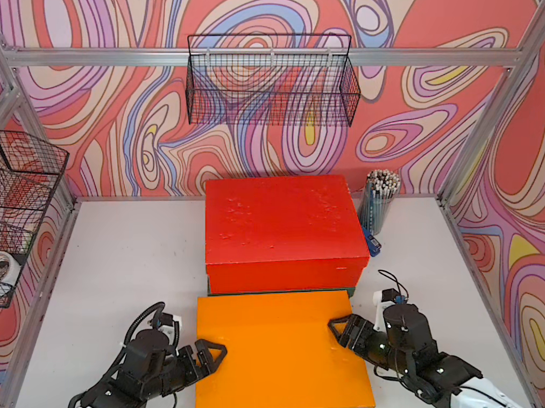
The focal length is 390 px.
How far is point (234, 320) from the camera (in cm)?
86.3
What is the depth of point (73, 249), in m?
1.115
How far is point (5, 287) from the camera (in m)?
0.657
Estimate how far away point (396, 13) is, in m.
0.860
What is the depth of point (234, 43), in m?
0.917
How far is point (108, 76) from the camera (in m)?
0.968
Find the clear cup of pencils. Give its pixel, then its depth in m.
(382, 187), 1.001 m
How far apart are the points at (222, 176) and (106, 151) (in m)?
0.345
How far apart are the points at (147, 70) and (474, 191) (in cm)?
95.6
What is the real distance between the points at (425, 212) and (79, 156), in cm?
105.4
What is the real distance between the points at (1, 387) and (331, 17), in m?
1.127
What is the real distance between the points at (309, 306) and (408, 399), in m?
0.289
